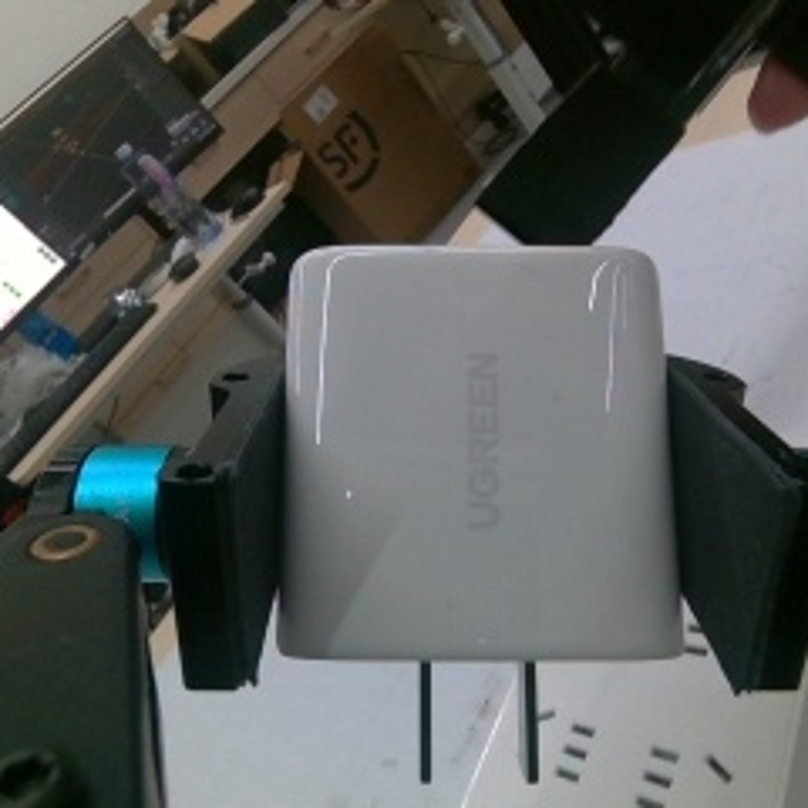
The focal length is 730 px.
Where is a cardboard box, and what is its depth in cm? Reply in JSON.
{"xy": [392, 170], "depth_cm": 263.1}
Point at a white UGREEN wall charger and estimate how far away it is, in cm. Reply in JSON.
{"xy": [479, 547], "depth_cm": 7.5}
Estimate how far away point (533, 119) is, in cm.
219.3
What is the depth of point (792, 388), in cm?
27.8
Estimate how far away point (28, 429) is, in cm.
141.3
